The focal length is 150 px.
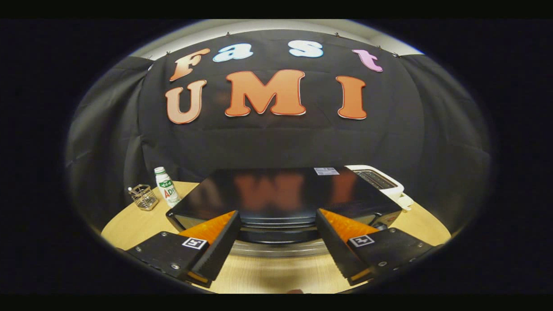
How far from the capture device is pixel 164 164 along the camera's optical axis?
2.795ft

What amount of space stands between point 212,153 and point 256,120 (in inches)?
13.40

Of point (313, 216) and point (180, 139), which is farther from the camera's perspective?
point (180, 139)

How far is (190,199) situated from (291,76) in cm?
74.9

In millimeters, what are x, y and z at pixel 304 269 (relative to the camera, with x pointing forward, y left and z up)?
(213, -60, -277)

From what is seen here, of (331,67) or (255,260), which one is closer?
(255,260)

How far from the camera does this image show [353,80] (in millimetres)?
624

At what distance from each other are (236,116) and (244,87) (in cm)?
18.2

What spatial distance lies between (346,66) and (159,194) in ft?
4.15

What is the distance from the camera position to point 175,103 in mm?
715

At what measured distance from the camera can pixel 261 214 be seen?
18.3 cm

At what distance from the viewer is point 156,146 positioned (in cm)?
81.5

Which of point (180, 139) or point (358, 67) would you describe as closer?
point (358, 67)

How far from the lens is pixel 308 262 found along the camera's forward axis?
0.774 ft

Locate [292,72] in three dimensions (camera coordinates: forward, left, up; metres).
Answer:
(0.646, -0.082, 0.500)

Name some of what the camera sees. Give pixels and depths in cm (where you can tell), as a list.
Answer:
- counter [274,275]
- toaster oven [283,194]: 23.6 cm

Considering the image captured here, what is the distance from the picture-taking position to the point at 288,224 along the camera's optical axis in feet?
0.53

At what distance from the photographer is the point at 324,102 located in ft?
2.24
